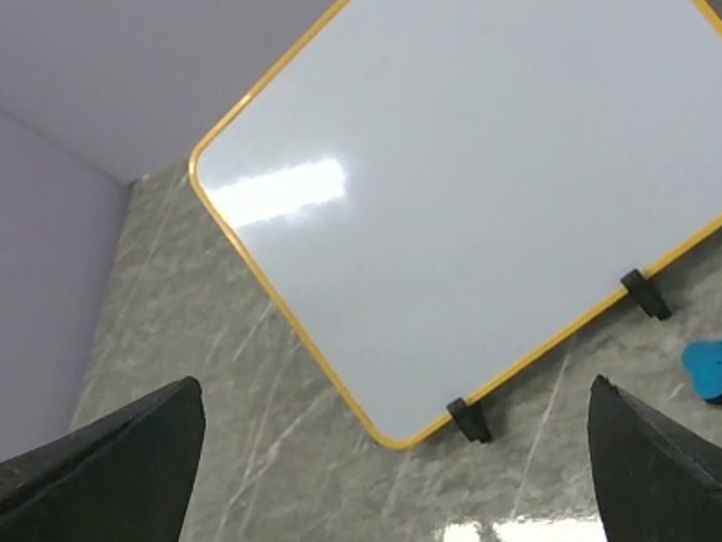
What depth does the camera see the spot at <53, 513> at (cm)? Answer in JSON. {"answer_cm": 9.3}
If you measured straight from the spot at <425, 210> to the spot at <249, 138> with a ruler, what would you get (cm)? Answer in JSON. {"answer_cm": 14.6}
depth of the spot at <249, 138> relative to the spot at <663, 143>, how much more
Give it in cm. Answer in JSON. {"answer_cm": 10.9}
What's the distance from my viewpoint to the spot at <275, 161> (cm)? Answer in JSON. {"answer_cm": 53.2}
